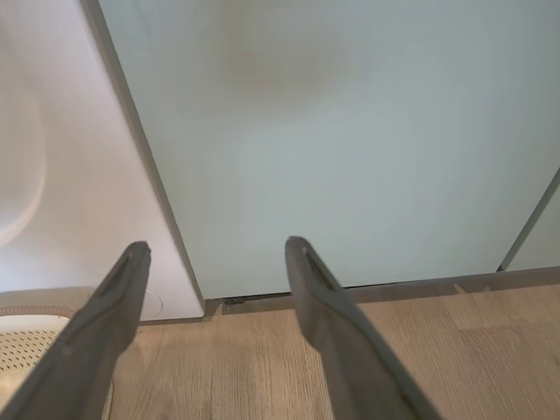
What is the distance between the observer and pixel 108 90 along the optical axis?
9.90 inches

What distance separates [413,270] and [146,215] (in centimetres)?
36.2

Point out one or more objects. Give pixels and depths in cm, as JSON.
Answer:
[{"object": "white washing machine", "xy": [44, 166], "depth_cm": 29.2}]

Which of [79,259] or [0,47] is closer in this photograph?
[0,47]

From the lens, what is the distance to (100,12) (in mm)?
216

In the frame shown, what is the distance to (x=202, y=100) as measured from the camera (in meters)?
0.272

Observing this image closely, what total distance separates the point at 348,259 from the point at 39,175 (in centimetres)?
38.2

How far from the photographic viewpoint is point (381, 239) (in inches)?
16.99

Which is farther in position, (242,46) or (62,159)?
(62,159)

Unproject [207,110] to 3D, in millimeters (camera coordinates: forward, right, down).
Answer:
(278, -63, -86)

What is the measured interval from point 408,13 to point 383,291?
43.8cm

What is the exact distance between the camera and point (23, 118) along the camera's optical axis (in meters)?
0.269

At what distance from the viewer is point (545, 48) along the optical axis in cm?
28.9

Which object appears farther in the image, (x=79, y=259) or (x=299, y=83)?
(x=79, y=259)

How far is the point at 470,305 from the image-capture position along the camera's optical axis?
57.5cm

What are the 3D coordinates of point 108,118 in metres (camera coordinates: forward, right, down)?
(0.268, -0.151, -0.081)

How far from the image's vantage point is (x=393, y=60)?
277 mm
